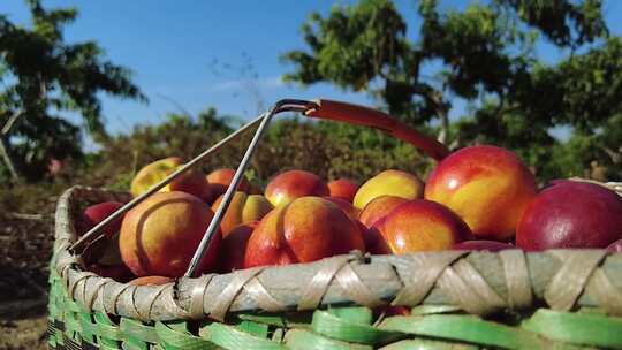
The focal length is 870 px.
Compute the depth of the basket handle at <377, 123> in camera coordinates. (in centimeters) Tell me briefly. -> Looking through the camera, the basket handle at <377, 123> is about 68.2 cm away.
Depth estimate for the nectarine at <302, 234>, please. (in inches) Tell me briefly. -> The range from the camera to the nectarine at <302, 234> is 20.4 in.
